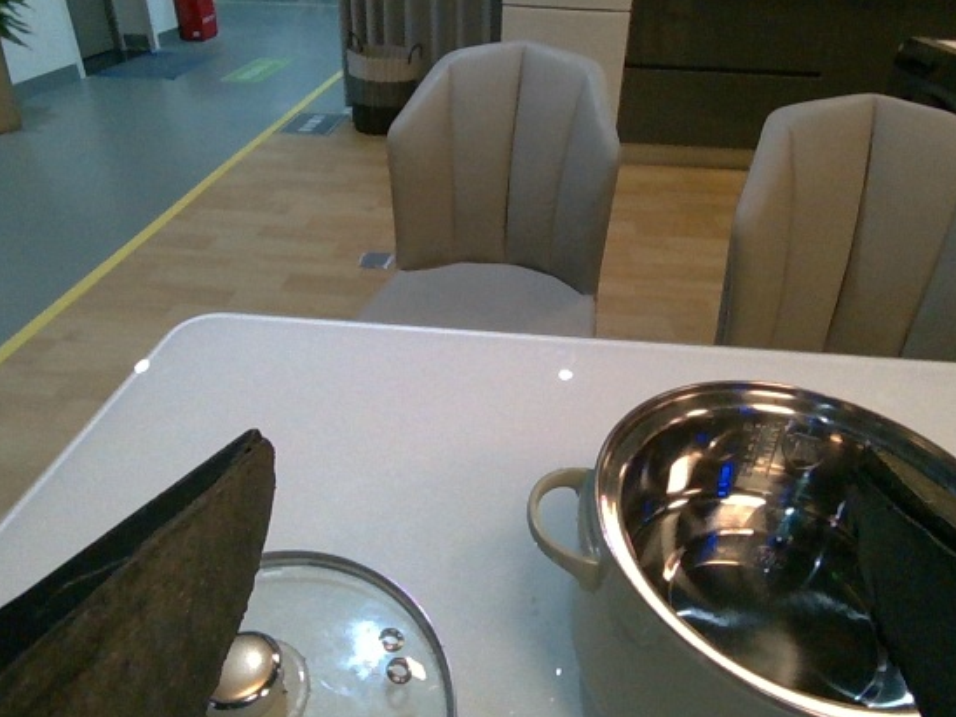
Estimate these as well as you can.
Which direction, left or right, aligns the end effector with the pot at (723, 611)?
Right.

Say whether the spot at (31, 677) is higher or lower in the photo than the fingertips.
Lower.

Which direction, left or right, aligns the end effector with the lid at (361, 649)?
Left.

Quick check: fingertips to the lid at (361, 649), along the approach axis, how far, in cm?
About 20.5cm.

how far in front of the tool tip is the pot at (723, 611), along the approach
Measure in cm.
About 21.0cm.

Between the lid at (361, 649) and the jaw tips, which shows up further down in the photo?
The lid at (361, 649).

